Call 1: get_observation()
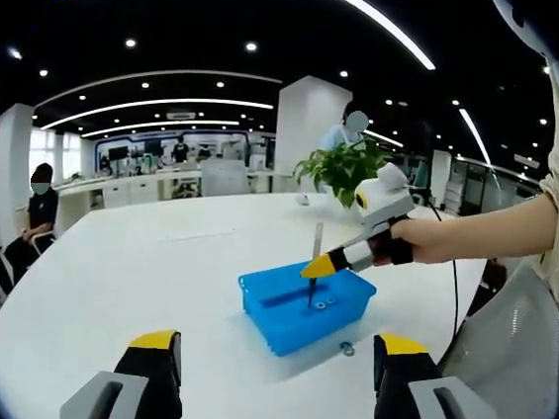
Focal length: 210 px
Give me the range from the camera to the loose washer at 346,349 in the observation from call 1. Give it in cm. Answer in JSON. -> {"estimate_cm": 21.2}
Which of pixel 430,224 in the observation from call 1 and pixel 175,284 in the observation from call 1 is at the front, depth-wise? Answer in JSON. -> {"estimate": "pixel 430,224 in the observation from call 1"}
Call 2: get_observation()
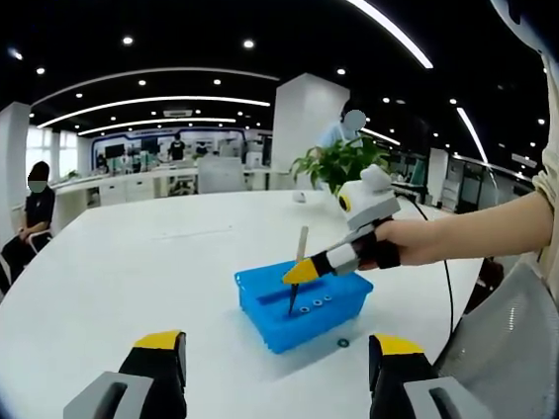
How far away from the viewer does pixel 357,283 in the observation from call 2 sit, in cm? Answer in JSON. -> {"estimate_cm": 28.9}
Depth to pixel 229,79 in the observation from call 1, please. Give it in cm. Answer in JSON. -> {"estimate_cm": 370.8}
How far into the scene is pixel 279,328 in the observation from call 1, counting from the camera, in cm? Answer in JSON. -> {"estimate_cm": 19.1}
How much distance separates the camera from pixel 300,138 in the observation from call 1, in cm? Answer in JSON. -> {"estimate_cm": 334.0}
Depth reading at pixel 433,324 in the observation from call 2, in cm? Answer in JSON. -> {"estimate_cm": 23.4}
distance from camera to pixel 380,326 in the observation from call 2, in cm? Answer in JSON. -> {"estimate_cm": 24.8}
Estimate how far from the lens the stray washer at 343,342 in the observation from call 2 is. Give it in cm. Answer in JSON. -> {"estimate_cm": 22.2}
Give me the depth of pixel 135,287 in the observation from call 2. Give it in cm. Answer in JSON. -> {"estimate_cm": 28.9}
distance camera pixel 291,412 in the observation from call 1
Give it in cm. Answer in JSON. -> {"estimate_cm": 12.7}
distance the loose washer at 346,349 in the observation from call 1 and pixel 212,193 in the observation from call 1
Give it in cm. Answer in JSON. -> {"estimate_cm": 174.1}
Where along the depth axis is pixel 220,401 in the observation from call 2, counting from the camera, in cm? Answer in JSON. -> {"estimate_cm": 13.1}
